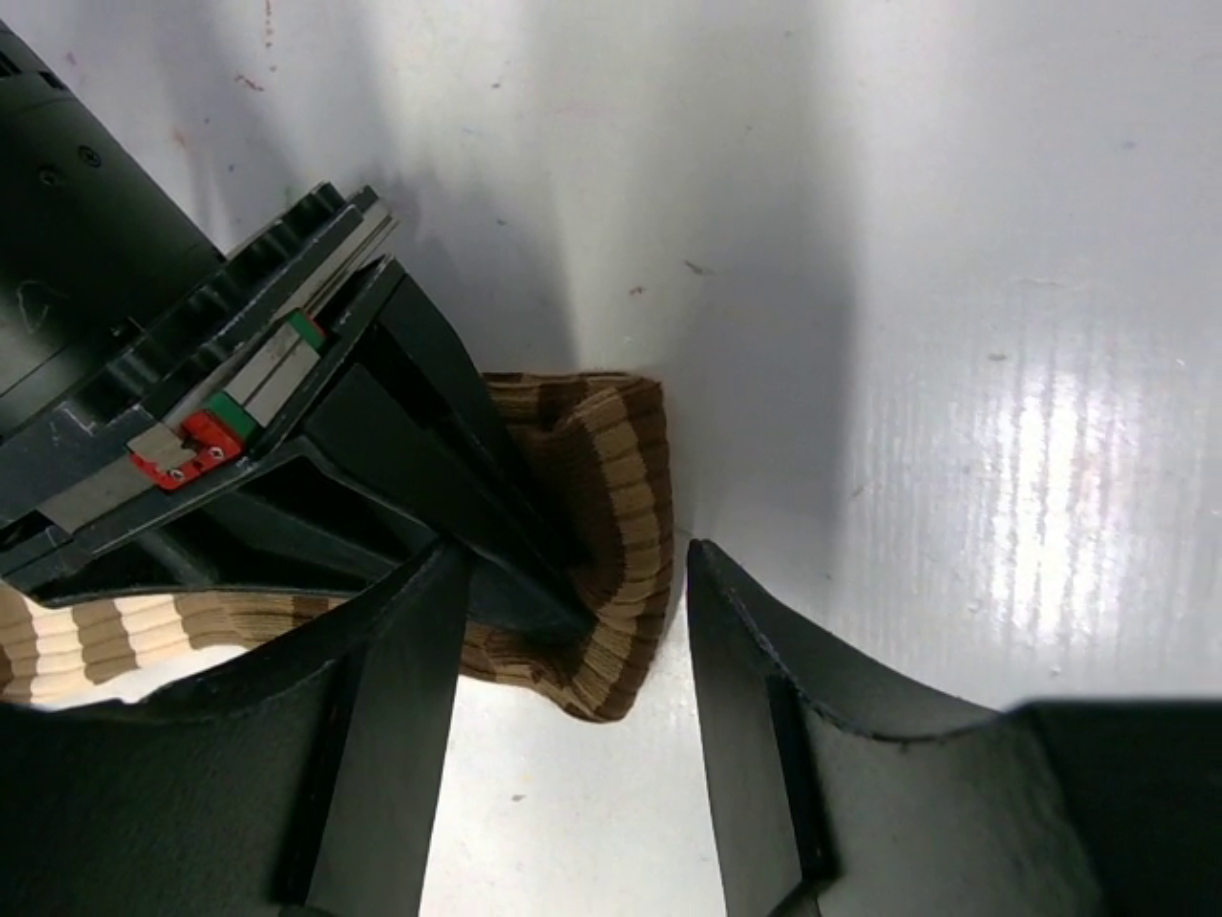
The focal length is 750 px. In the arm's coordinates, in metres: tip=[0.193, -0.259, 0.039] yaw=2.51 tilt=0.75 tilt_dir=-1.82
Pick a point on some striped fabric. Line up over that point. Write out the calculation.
Striped fabric: at (587, 430)
Spot straight below the gripper: (611, 526)
Offset right in the image: about -0.006 m
Offset up in the image: about 0.022 m
Image right, in the arm's axes = (cos(yaw), sin(yaw)) = (cos(2.51), sin(2.51)) = (-0.807, 0.590)
Image up, in the arm's axes = (-sin(yaw), cos(yaw)) = (-0.590, -0.807)
Move = offset right * image right + offset up * image up = -0.006 * (-0.807, 0.590) + 0.022 * (-0.590, -0.807) = (-0.008, -0.021) m
Target = tip + move = (0.193, -0.259) + (-0.008, -0.021) = (0.185, -0.280) m
Distance to move = sqrt((-0.008)^2 + (-0.021)^2) = 0.022 m
Lined up already (within 0.02 m)? 0.022 >= 0.02, so no
